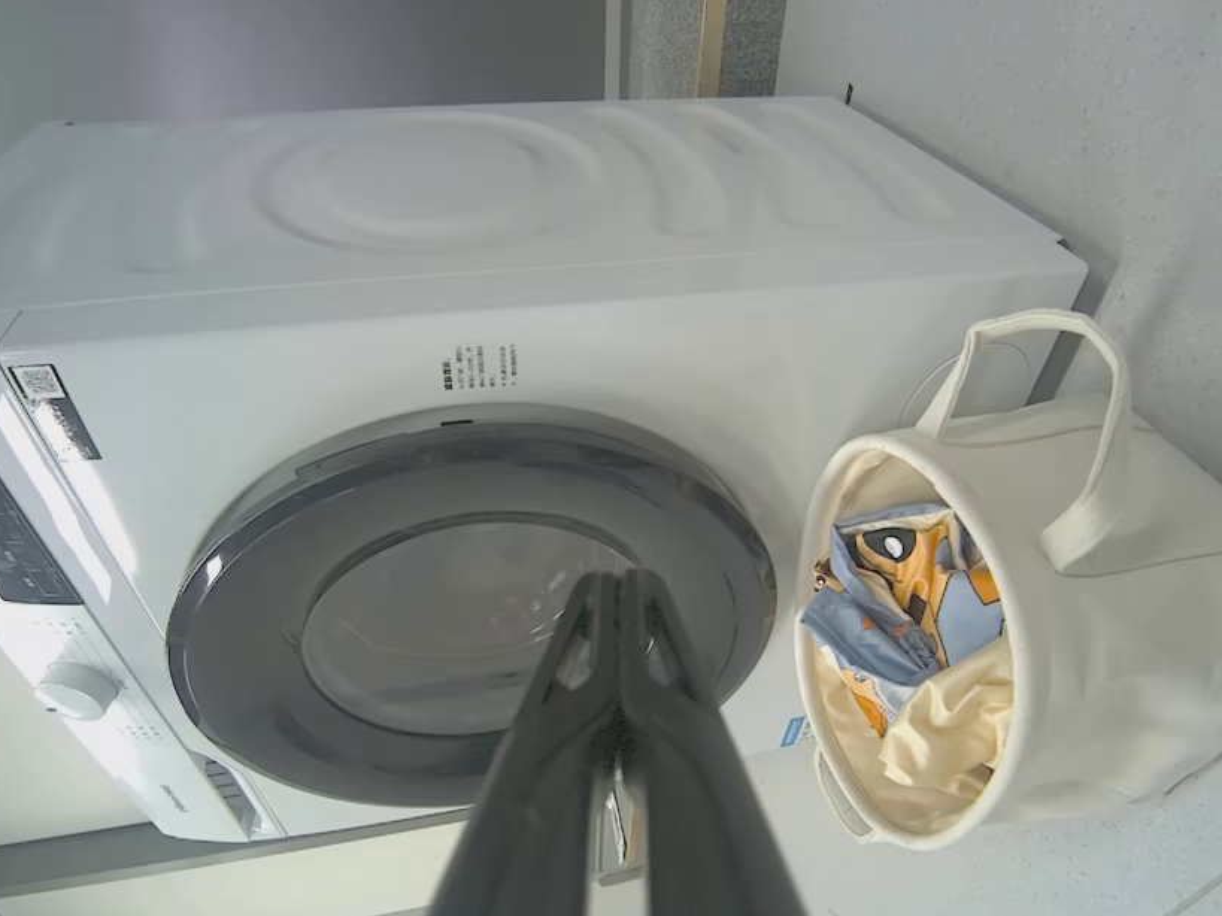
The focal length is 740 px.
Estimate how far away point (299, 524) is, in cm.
47.0
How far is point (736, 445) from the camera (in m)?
0.541
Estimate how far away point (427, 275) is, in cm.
47.8
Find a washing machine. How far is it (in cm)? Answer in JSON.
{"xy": [284, 379], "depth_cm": 44.0}
